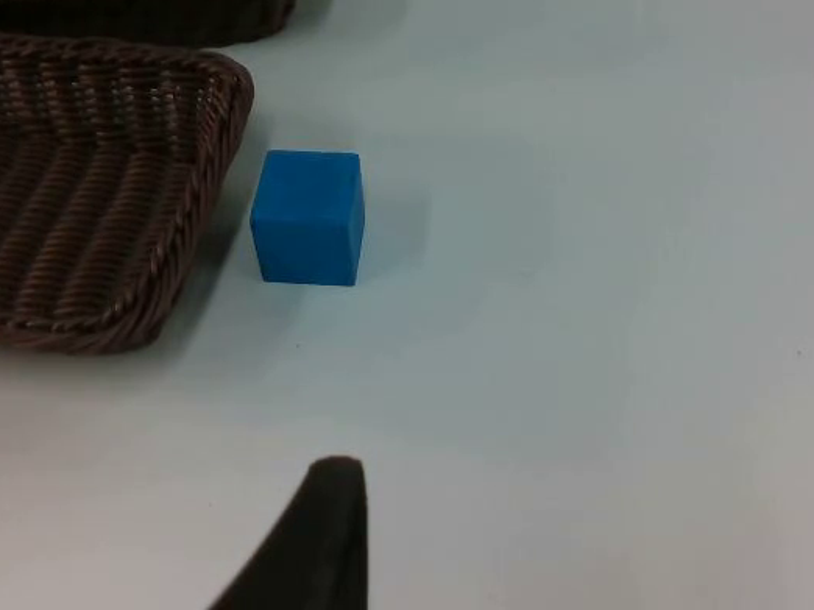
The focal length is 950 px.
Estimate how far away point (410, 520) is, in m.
0.412
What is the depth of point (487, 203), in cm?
52.8
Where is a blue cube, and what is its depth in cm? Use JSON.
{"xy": [309, 216], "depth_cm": 46.1}
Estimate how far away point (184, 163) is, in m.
0.539
